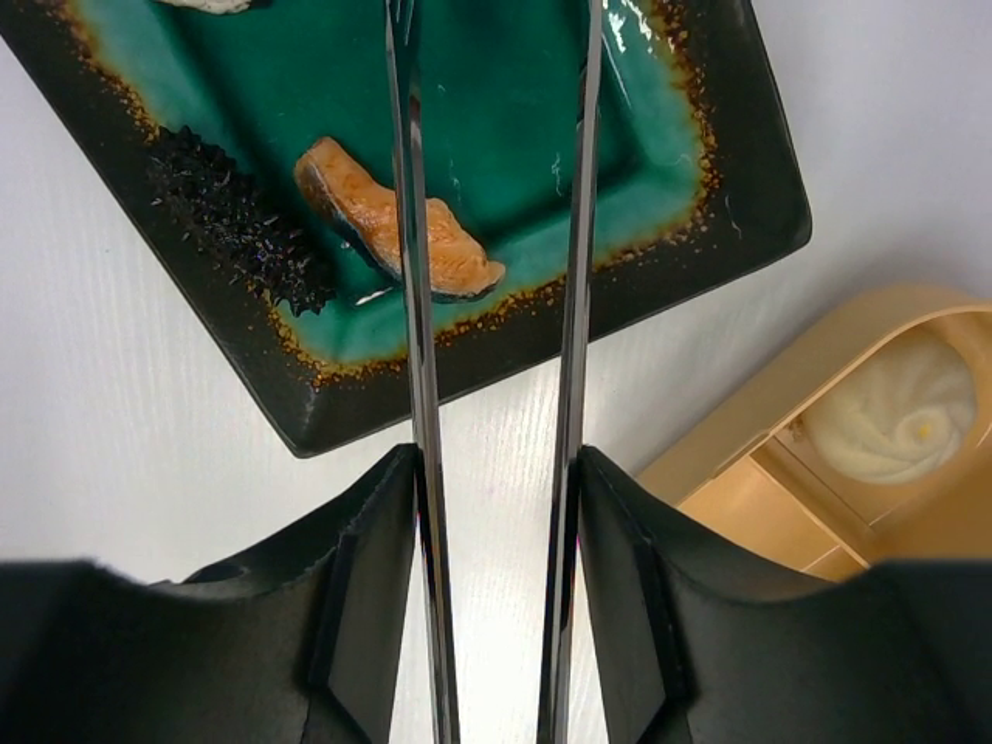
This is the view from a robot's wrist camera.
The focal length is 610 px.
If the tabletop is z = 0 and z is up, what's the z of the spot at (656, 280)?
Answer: 1.9 centimeters
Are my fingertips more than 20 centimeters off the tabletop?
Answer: nope
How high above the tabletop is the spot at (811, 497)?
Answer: 0.0 centimeters
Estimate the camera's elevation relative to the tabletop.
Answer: 22.7 centimeters
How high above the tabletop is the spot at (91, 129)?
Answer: 2.2 centimeters
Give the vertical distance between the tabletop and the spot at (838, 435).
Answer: 3.1 centimeters
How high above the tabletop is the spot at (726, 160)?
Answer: 1.8 centimeters
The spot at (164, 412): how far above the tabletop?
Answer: 0.0 centimeters
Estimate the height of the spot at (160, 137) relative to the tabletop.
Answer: 2.5 centimeters
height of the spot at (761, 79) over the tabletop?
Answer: 2.0 centimeters
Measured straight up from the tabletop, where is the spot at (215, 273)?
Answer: 1.8 centimeters
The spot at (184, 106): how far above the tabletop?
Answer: 1.5 centimeters
